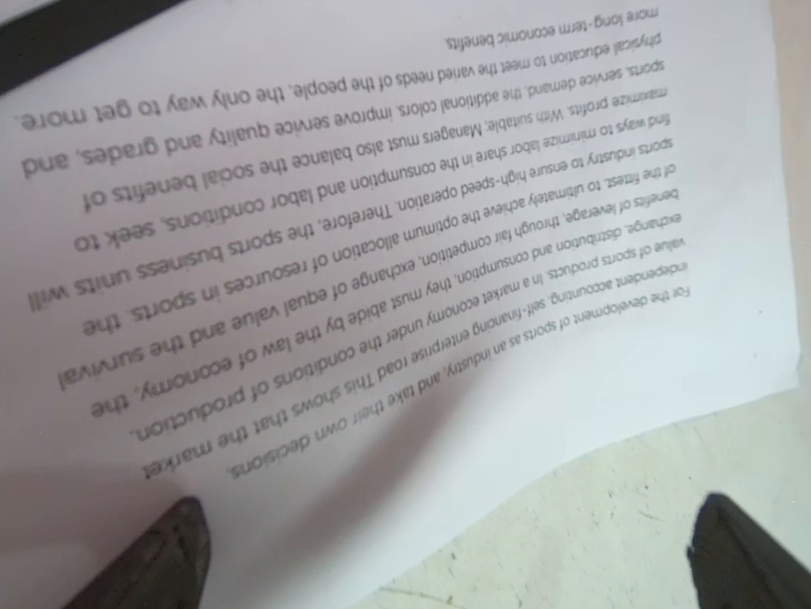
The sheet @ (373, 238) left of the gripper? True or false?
true
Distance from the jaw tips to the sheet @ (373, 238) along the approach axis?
I'd say 4.1cm.
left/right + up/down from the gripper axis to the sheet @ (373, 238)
Shift 1.4cm to the left and 3.4cm up.
